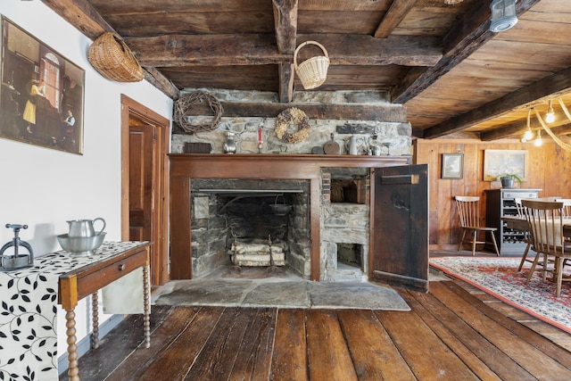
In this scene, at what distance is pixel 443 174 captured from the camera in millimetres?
5121

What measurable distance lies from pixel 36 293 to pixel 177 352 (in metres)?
0.97

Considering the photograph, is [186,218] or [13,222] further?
[186,218]

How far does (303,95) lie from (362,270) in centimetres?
223

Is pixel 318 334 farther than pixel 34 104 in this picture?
Yes

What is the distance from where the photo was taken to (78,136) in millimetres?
1787

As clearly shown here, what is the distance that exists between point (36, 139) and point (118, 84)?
944mm

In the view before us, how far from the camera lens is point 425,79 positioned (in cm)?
262

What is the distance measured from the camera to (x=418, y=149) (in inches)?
205

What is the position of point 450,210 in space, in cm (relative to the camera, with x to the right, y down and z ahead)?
(313, 37, 513)

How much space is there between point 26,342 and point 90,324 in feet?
2.72

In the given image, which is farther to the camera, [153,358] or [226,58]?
[226,58]

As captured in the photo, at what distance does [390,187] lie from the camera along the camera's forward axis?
3.04 meters

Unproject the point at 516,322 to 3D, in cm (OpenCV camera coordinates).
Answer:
(190, 109, 223)

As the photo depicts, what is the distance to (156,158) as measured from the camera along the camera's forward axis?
298 cm

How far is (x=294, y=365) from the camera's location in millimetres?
1684

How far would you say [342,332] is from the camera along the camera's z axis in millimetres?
2072

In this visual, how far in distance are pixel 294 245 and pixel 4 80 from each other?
2.88 meters

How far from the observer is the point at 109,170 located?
2.12 meters

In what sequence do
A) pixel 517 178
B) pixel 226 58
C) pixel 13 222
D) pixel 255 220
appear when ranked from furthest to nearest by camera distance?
pixel 517 178, pixel 255 220, pixel 226 58, pixel 13 222

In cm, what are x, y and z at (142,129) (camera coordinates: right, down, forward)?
(-155, -66, 293)

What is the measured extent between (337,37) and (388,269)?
2434 millimetres

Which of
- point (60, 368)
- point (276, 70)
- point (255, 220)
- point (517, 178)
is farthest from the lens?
point (517, 178)
